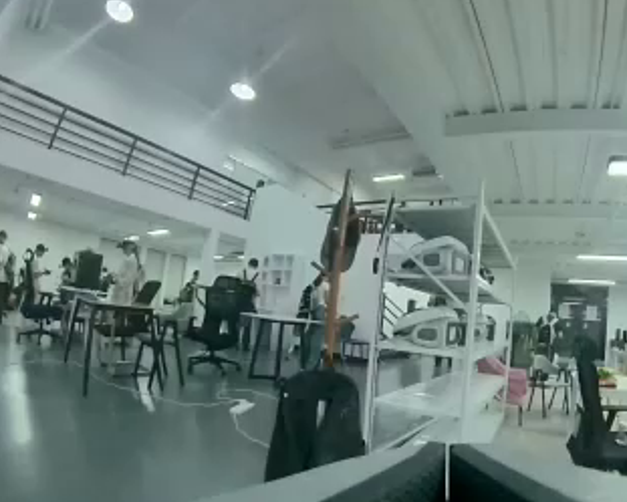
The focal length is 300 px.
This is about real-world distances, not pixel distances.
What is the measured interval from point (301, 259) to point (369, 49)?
4.644 m

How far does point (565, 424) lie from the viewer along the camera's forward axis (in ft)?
7.570

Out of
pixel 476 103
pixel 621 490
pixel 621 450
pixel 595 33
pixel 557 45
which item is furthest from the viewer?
pixel 476 103

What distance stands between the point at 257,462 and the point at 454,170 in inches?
118.62

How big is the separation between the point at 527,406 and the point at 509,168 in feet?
10.417

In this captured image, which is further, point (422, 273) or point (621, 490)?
point (422, 273)

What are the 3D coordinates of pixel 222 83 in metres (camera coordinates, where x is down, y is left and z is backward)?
(-3.243, 1.947, -6.143)

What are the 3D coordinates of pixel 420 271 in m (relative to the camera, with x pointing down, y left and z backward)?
(0.109, -0.598, -1.677)

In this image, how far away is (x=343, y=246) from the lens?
3.719 feet

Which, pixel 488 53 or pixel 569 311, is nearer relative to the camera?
pixel 488 53

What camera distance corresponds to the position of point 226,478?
143.7 centimetres

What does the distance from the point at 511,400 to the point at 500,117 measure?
3.146 m

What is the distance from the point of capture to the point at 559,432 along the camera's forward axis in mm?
2138

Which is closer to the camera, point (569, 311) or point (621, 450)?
point (621, 450)

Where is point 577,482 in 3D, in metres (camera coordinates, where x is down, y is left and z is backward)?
(0.057, -0.058, -0.041)

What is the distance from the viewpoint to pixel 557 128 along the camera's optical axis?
1737 mm

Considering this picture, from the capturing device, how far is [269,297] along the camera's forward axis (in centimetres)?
631.9

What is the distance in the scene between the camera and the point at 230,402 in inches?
106.15

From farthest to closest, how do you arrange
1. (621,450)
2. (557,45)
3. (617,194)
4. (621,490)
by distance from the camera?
(617,194) > (557,45) > (621,450) > (621,490)

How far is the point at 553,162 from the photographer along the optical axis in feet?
7.959

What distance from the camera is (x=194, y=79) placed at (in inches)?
237.21

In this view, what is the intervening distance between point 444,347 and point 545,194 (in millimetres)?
2938

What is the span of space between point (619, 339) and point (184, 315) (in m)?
6.698
